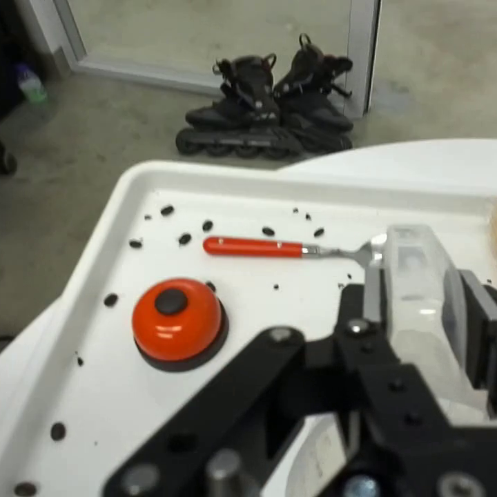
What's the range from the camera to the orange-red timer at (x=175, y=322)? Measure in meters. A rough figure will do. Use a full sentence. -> From the lens, the orange-red timer at (x=175, y=322) is about 0.35 m away.
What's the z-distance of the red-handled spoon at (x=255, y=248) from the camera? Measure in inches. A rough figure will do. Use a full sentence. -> The camera sees the red-handled spoon at (x=255, y=248) at a depth of 17 in.
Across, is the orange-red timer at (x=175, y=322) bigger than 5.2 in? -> Nope.
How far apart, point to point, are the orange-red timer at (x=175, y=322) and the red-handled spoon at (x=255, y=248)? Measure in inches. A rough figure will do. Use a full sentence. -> Between the orange-red timer at (x=175, y=322) and the red-handled spoon at (x=255, y=248), the distance is 4 in.
